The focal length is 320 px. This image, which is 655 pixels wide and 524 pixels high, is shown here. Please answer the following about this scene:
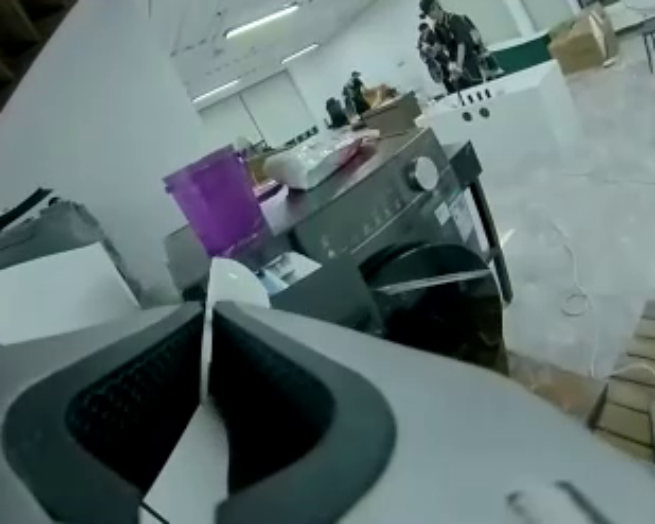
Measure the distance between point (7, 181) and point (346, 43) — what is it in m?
5.319

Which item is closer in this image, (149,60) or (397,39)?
(149,60)

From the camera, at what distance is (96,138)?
1.358 meters

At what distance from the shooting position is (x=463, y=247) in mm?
658

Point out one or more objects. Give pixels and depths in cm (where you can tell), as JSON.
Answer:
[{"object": "purple cup", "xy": [215, 198], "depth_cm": 54.0}, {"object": "spoon", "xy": [219, 289]}]

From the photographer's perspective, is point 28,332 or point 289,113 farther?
point 289,113

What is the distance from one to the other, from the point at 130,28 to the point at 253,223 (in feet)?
5.815

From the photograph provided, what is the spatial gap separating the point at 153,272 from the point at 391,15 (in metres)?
5.406

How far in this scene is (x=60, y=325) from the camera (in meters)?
0.478

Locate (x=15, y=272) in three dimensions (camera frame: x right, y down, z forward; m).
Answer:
(-0.528, 0.066, 0.410)

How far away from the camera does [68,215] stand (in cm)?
55.4

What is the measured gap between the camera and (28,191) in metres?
1.203

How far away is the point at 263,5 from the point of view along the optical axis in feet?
10.481

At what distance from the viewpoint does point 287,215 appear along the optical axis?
0.579 meters

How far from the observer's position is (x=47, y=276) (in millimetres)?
458

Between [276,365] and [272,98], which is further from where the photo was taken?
[272,98]

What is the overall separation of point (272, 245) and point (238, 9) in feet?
12.883

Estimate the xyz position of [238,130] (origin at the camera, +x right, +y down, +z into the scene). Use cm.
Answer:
(-131.1, -198.8, 451.7)
